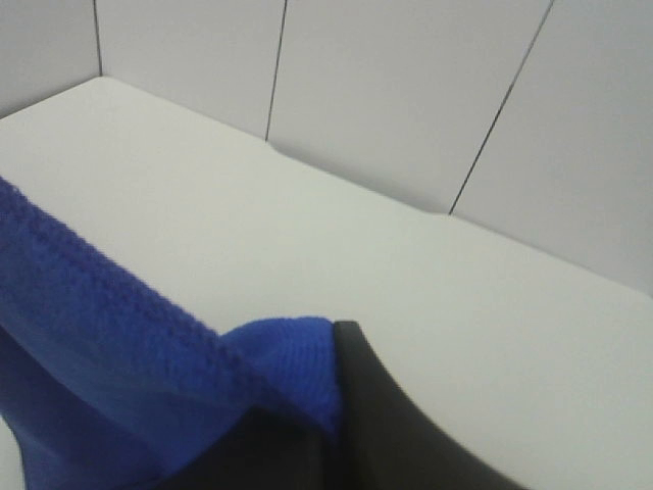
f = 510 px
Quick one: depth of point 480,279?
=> 68.8 centimeters.
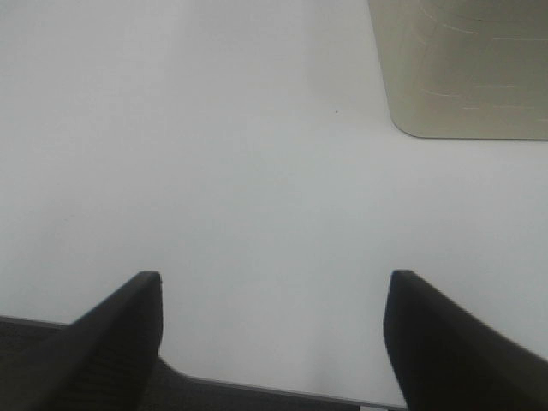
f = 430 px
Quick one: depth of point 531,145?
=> 43.6 centimeters.
